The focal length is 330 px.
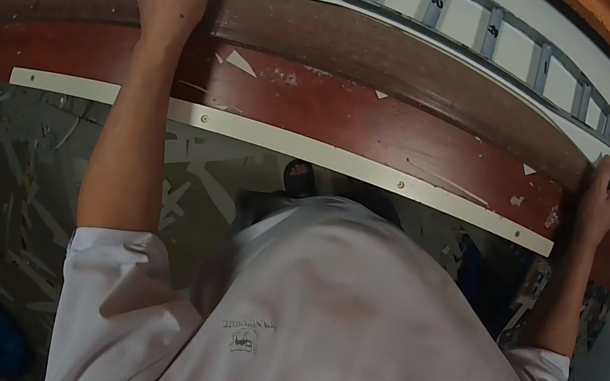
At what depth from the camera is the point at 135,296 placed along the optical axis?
0.215 metres

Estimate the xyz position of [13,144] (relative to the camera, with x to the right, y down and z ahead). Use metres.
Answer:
(-1.536, -0.309, 1.250)

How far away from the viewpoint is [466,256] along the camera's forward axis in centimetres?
135.3

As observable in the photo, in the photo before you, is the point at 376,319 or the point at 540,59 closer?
the point at 376,319

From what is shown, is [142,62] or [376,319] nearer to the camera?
[376,319]

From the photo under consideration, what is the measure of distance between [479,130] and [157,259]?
361 mm

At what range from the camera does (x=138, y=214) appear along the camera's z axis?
0.904ft

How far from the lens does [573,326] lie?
0.999 feet

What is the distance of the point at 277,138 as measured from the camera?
34.1cm

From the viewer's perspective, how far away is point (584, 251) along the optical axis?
320 millimetres

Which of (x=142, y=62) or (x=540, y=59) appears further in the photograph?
(x=540, y=59)

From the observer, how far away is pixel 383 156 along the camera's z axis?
36.2cm

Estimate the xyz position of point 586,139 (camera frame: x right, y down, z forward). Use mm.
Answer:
(374, -83, 323)

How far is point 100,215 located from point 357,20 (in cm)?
31.0

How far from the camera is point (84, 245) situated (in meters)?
0.241

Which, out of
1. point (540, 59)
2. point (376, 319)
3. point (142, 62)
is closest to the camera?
point (376, 319)

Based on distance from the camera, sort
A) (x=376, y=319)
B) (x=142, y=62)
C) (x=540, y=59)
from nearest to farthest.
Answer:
(x=376, y=319) → (x=142, y=62) → (x=540, y=59)

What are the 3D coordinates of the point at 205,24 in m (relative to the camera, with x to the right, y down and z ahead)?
(-0.110, -0.190, 0.331)

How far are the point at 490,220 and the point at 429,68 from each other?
0.624 ft

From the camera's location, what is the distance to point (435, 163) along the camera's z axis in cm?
36.6

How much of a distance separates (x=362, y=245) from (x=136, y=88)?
0.861ft

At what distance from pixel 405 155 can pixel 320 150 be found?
0.098 meters

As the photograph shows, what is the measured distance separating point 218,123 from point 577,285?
0.487 m
